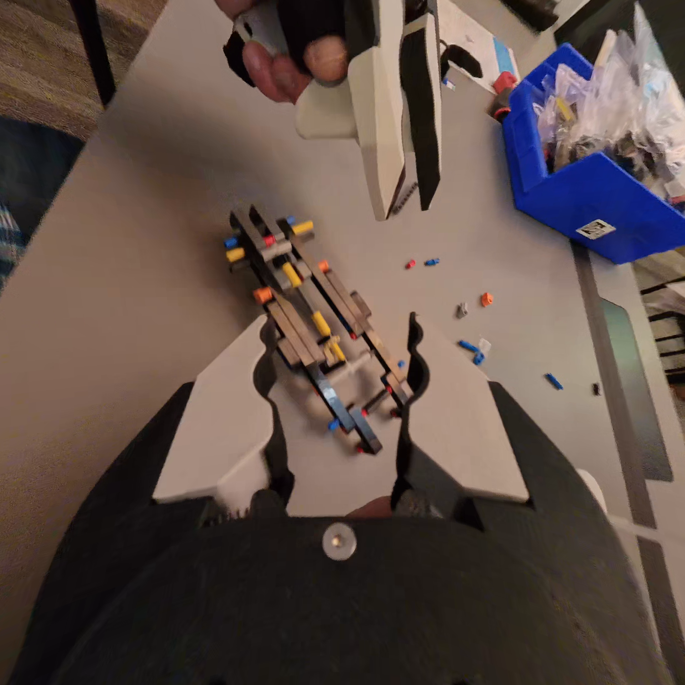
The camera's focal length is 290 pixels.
### Is the camera closer to the point at (x=88, y=429) than to the blue bin located at (x=600, y=192)? True or false?
true

### What's the depth to the point at (x=411, y=269) in m?
0.294 m

### How far from the camera would you say the point at (x=658, y=153) is in m?
0.337 m

### Can you see whether the point at (x=475, y=267) or the point at (x=407, y=304) is farther from the camera?
the point at (x=475, y=267)

### how far away is the point at (x=410, y=373) from the camera in this shot
[m]
0.111 m

### Measure the straight-line distance from the point at (x=410, y=373) to the blue bin located at (x=600, y=192). [m]
0.446 m

### Tell me if the point at (x=108, y=216) is nearer to the camera than 0.09 m. True or false?
false

### Give me the direct distance from the point at (x=475, y=267) to the point at (x=658, y=153). [m]
0.252 m

